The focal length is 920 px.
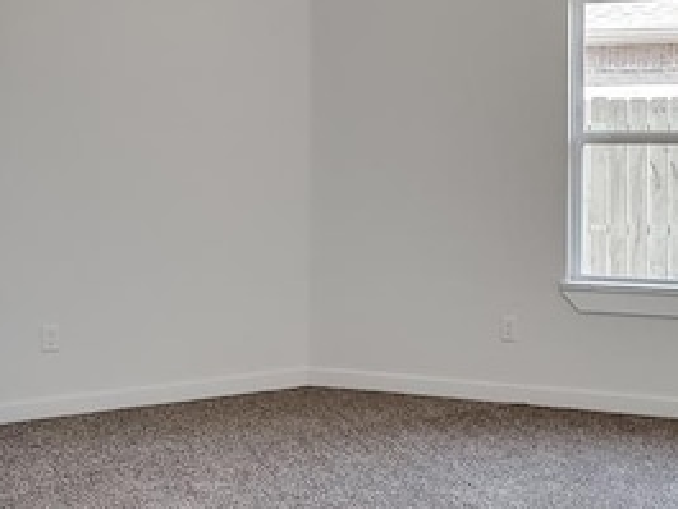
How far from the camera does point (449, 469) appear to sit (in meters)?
3.49

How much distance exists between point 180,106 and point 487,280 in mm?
1644

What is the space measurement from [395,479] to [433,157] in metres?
1.56

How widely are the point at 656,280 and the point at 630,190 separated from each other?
42cm

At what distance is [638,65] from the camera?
3.93m

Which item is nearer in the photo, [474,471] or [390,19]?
[474,471]

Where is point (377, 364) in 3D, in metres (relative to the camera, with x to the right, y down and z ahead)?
(0.20, 0.52, 4.58)

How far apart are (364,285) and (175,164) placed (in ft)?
3.45

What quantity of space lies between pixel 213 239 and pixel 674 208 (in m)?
2.15

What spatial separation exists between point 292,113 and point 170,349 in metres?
1.23

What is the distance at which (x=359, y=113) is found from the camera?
4.46m

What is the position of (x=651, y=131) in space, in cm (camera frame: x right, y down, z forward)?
(140, -54, 393)

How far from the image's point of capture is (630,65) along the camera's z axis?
3947mm

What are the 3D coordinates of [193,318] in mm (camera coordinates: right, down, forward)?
(-650, 276, 4557)

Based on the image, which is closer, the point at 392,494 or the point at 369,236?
the point at 392,494

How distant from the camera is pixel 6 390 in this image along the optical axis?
435cm

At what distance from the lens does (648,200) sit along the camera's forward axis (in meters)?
3.97

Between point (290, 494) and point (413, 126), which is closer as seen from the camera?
point (290, 494)

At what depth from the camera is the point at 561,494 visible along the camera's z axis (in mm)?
3184

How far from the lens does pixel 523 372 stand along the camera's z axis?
4259mm

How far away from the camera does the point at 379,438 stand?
3870 mm
